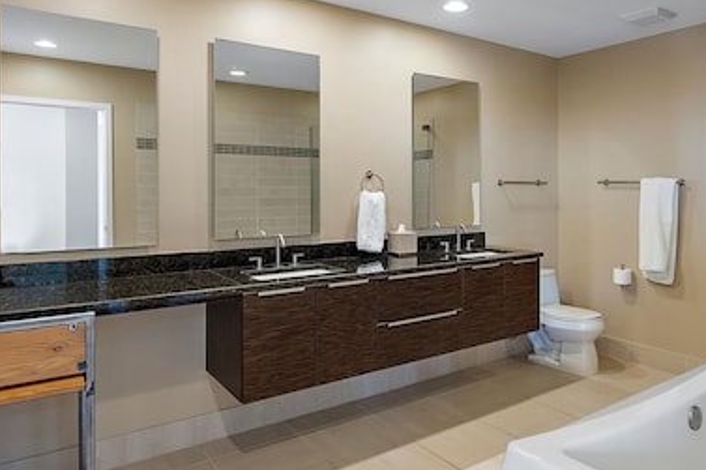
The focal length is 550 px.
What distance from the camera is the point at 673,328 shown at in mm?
3662

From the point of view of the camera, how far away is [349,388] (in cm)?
346

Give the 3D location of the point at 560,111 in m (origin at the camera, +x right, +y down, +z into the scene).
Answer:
(1.78, -1.06, 4.39)

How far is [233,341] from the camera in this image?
2.65 meters

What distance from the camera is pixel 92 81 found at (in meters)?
2.69

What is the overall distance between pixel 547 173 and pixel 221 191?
8.80ft

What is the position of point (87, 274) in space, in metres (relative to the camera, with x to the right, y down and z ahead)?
(-1.19, 0.16, 2.74)

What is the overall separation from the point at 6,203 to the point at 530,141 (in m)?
3.41

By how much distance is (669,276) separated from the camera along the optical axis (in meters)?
3.62

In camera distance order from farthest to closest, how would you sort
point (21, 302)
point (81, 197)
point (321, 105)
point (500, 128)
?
point (500, 128)
point (321, 105)
point (81, 197)
point (21, 302)

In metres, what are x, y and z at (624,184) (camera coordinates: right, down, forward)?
(2.07, -0.38, 3.89)

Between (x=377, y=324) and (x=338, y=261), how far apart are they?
1.87 feet

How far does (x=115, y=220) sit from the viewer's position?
2766 mm

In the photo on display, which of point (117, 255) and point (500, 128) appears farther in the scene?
point (500, 128)

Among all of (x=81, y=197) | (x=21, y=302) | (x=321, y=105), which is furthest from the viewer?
(x=321, y=105)

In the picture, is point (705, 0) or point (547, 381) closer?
point (705, 0)

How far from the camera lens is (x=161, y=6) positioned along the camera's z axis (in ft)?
9.23

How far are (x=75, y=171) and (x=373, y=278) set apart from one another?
1.47 m

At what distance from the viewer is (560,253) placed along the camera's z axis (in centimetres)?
444

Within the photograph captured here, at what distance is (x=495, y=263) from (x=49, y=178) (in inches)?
92.8

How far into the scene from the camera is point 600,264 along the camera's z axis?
4.13 m

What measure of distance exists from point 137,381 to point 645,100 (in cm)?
368
